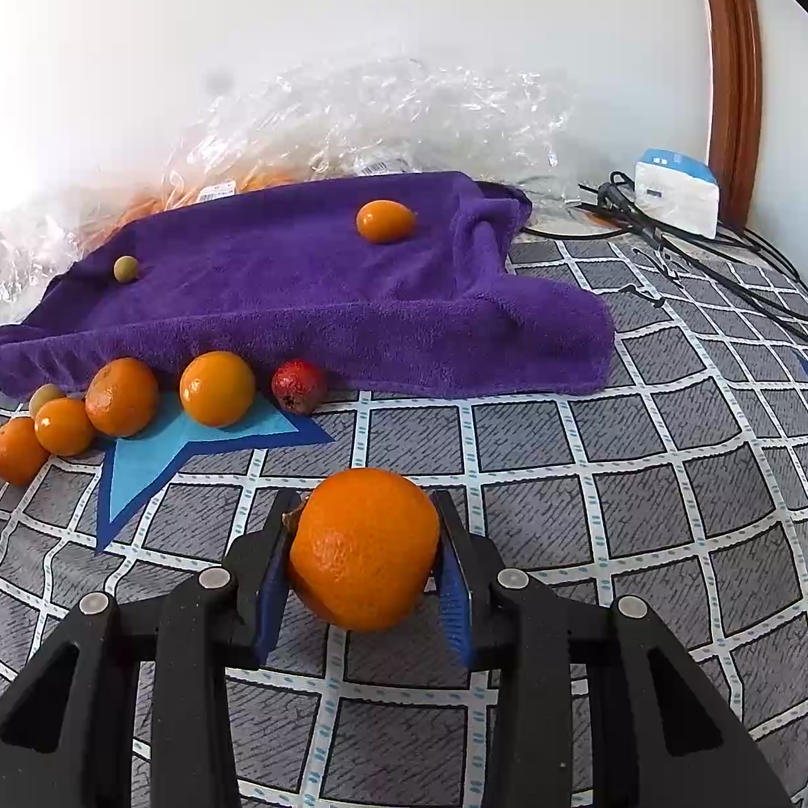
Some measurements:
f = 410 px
Does the part of the purple towel @ 272,276 fall inside the right half of the frame?
[A] yes [B] no
Answer:
B
To move the purple towel @ 272,276 farther from the frame's centre, would a right or left pan of the camera help?
[A] left [B] right
Answer:
B
